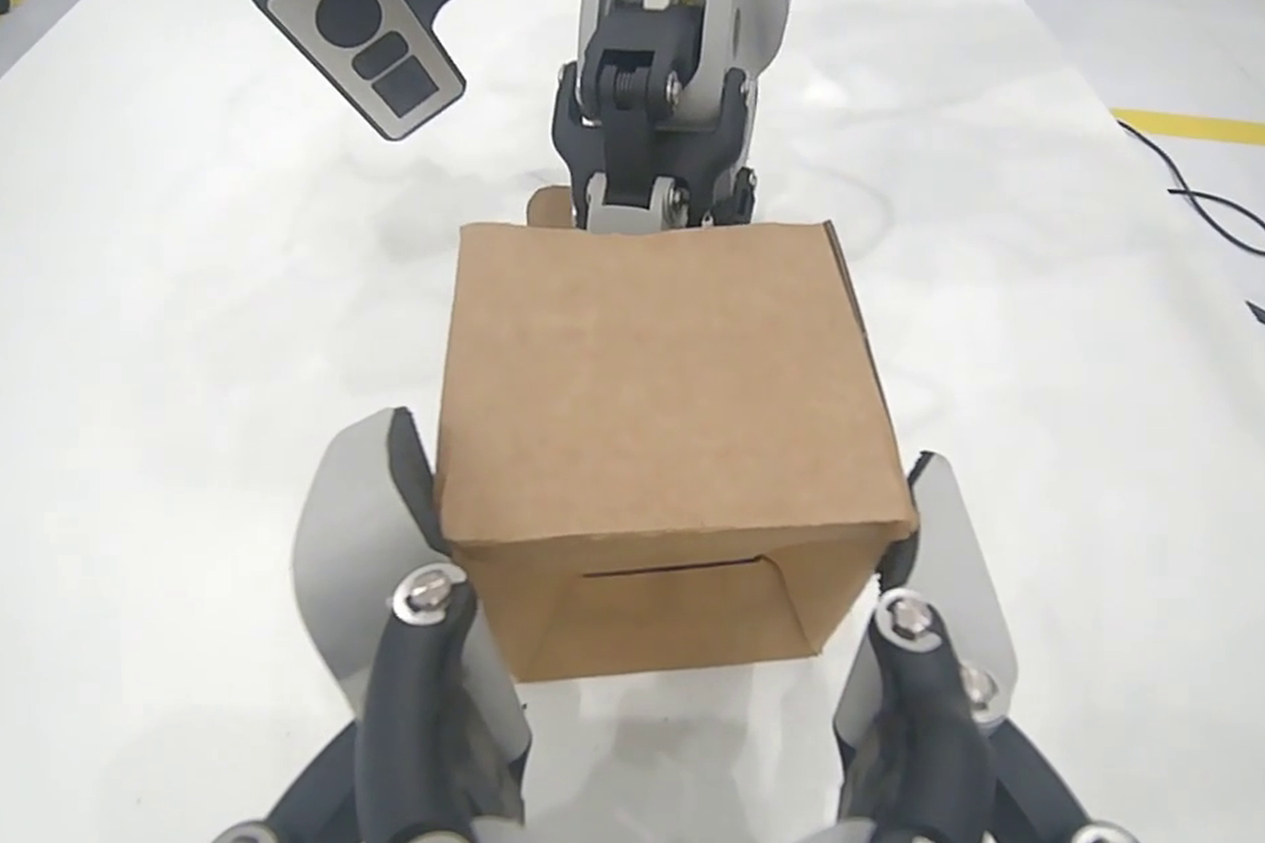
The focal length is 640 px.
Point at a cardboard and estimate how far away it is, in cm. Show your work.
Location: (669, 470)
Opposite edges: (437, 452), (898, 452)
Size in the image = 898 - 437 = 461 px
Physical size: about 7.5 cm
Depth = focal length * physical size / size in the image = 640 * 7.5 / 461 = 10.4 cm
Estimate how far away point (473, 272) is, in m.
0.129
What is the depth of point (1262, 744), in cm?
16.5
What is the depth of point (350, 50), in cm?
17.6
